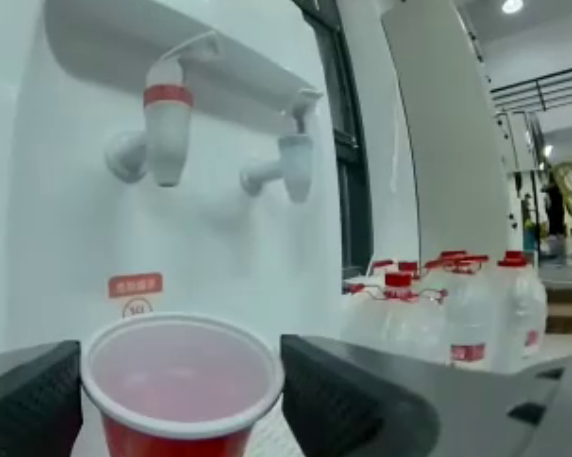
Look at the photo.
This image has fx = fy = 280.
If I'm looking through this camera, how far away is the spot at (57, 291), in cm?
10.8 cm
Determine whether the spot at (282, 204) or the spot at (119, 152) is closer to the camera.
The spot at (119, 152)
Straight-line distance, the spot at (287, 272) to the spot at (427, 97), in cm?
154.1 cm
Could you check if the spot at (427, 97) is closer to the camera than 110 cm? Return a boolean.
False
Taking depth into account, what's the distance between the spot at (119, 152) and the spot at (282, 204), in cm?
15.9 cm
